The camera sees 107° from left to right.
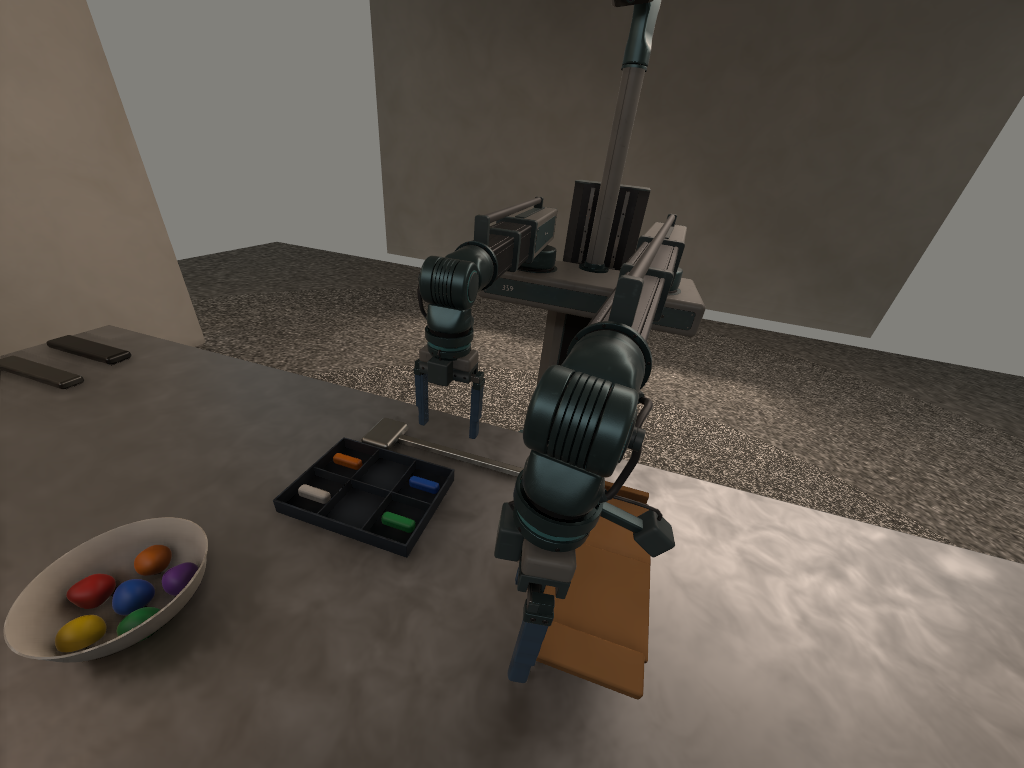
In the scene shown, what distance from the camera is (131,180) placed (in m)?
2.065

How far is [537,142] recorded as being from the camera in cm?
419.3

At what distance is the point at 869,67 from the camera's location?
323.2 cm

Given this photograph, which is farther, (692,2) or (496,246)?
(692,2)

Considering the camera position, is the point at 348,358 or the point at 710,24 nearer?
the point at 348,358

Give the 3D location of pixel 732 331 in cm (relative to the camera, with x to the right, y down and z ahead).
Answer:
(228.9, -54.5, 391.4)

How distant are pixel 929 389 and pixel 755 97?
300.2 cm

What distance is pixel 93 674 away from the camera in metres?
0.384

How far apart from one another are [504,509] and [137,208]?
2.971 metres

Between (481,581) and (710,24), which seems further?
(710,24)

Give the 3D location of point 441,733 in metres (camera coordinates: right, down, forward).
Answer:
(-0.069, 0.344, 0.371)

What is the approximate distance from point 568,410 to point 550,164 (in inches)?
186.95

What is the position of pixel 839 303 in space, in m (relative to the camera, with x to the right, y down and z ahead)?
(3.554, -0.874, 4.092)

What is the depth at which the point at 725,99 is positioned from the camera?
3587 mm

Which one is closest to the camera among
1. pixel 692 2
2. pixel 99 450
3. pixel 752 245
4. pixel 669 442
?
pixel 99 450

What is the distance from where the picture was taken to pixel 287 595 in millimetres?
468

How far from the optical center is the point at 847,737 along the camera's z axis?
15.72 inches

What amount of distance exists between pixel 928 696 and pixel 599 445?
0.581 m

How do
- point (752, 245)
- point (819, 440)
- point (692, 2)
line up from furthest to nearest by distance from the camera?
point (752, 245) > point (692, 2) > point (819, 440)

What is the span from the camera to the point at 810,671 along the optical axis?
0.451 meters

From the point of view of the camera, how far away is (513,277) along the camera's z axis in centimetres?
102.3

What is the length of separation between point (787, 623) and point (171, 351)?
1348 mm

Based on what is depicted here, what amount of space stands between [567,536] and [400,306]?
11.901 feet
